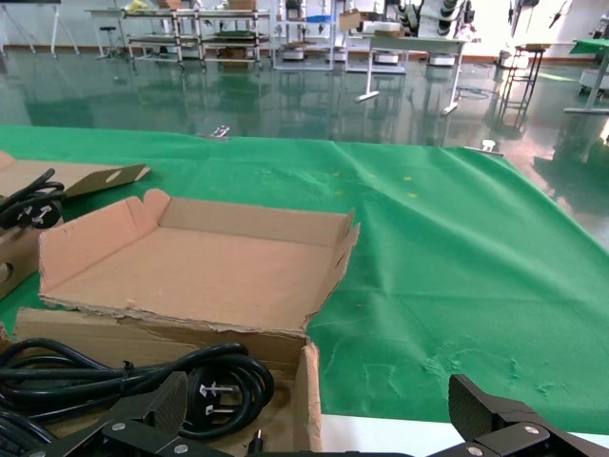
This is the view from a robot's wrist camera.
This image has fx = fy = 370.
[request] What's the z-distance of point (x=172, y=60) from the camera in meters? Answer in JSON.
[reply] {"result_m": 4.74}
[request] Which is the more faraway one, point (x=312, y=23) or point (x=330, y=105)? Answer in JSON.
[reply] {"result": "point (x=312, y=23)"}
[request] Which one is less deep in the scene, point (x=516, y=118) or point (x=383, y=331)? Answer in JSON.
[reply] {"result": "point (x=383, y=331)"}
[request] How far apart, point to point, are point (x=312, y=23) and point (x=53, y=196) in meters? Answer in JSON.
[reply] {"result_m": 4.71}
